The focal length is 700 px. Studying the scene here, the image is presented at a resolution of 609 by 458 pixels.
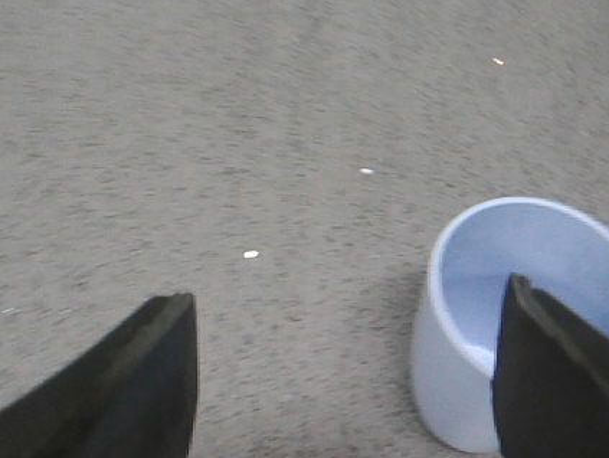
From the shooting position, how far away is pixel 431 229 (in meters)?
0.382

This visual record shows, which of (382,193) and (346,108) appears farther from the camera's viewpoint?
(346,108)

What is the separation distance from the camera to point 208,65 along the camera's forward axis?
442 mm

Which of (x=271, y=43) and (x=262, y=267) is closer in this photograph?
(x=262, y=267)

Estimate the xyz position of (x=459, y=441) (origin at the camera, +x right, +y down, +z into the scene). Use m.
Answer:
(0.066, 0.089, 0.305)

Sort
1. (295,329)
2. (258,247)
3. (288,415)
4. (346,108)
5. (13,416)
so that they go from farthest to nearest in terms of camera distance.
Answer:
(346,108)
(258,247)
(295,329)
(288,415)
(13,416)

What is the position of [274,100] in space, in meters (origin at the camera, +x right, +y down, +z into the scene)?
(-0.019, -0.079, 0.429)

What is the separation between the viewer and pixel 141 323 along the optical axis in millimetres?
103

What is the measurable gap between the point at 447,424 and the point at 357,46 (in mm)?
261

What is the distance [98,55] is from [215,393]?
23.1cm

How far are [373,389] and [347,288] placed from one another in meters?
0.053

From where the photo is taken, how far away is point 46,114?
1.354ft

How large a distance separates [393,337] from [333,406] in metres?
0.045

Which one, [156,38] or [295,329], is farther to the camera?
[156,38]

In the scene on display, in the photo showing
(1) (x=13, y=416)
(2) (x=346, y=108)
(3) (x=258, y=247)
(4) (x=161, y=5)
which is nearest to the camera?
(1) (x=13, y=416)

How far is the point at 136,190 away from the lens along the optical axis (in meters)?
0.387

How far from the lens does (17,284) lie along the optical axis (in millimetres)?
354

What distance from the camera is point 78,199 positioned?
0.382 metres

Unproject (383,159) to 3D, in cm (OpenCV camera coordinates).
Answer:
(4.6, -4.1, 40.9)

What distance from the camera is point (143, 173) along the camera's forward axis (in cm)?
39.3

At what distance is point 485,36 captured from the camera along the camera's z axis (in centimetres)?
47.4

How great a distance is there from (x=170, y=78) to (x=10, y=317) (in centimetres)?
16.9

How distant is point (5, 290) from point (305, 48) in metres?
0.230
